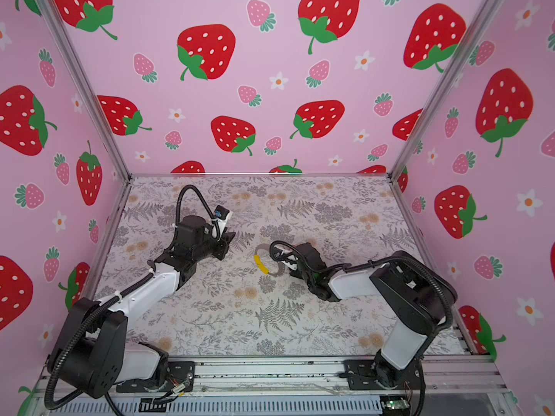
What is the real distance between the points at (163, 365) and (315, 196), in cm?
81.5
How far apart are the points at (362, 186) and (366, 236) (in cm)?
25.5
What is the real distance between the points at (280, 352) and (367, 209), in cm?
64.9
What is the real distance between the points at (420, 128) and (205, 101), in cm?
81.1
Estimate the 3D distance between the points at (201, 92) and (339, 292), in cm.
77.7
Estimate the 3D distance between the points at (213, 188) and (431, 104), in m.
0.87
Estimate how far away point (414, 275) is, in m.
0.55
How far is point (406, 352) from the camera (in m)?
0.59
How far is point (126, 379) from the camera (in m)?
0.75
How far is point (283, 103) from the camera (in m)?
1.02
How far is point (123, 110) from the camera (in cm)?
103.1
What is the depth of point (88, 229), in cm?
99.8
